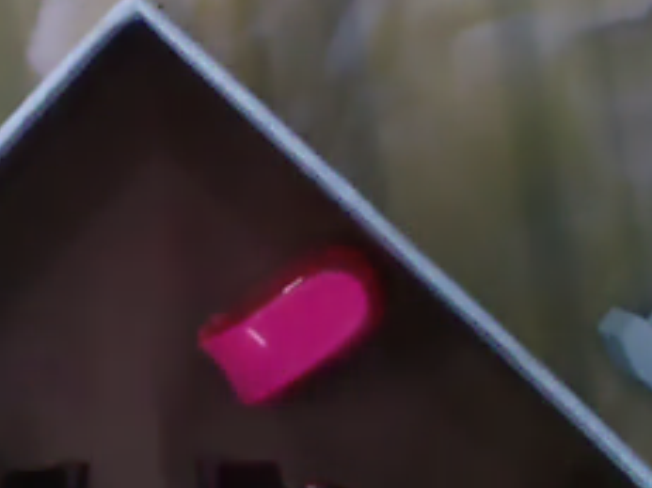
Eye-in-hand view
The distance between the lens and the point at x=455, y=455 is 304 millimetres.
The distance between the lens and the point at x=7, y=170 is 285 millimetres.
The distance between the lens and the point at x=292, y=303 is 258 millimetres.
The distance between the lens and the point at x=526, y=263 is 304 millimetres.
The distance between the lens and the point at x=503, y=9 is 299 millimetres.
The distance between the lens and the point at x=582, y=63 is 302 millimetres.
